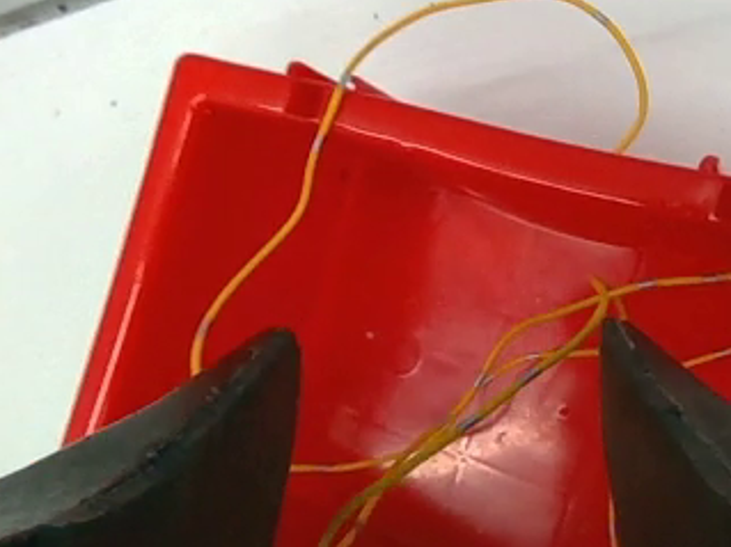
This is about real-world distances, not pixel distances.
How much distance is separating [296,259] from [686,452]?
159 mm

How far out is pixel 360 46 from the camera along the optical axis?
0.273m

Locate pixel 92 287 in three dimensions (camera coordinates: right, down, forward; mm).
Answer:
(-89, 4, 312)

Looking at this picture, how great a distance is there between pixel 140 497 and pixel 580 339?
0.550ft

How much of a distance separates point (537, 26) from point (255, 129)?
0.094m

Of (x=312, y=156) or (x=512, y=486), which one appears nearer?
(x=312, y=156)

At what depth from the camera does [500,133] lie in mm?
172

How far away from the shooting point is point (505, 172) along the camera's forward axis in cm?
17.0

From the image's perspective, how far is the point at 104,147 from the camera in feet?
1.028

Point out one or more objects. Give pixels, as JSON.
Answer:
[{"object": "yellow-orange red-bin strand", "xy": [498, 385]}]

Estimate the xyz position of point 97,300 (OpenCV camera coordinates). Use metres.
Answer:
(-0.087, 0.009, 0.310)

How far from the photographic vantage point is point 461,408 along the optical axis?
250mm

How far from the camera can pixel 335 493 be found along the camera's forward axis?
26.6 cm

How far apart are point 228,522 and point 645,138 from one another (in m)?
0.166

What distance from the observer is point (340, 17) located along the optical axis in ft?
0.909

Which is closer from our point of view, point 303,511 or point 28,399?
point 303,511

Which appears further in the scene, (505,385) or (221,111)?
(505,385)

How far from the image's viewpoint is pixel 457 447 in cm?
25.2
